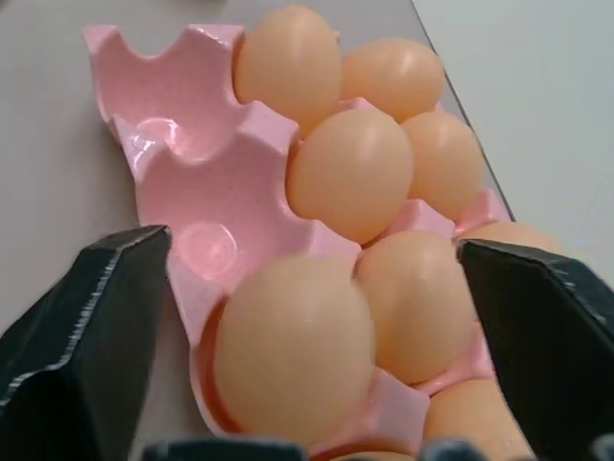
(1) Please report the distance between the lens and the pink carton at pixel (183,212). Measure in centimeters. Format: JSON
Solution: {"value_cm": 14.9}
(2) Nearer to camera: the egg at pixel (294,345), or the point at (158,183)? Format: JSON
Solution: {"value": "egg at pixel (294,345)"}
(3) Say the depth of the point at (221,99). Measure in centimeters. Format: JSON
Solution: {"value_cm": 16.8}
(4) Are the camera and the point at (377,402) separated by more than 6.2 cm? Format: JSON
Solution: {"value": true}
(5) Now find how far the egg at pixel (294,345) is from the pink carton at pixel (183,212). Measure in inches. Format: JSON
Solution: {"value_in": 2.3}
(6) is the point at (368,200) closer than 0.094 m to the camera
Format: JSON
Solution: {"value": false}
